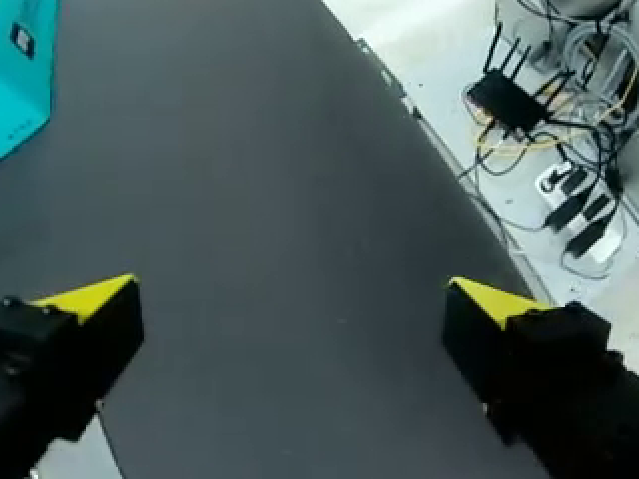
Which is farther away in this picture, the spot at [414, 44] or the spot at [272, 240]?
spot at [414, 44]
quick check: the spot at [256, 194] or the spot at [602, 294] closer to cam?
spot at [256, 194]
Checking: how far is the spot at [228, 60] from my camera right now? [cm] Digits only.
44.4
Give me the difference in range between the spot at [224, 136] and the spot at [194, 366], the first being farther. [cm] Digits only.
5.7
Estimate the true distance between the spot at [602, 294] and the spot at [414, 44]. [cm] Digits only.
98.9
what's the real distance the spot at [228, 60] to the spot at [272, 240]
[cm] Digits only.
22.6
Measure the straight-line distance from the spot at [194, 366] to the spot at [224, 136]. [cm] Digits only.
23.0
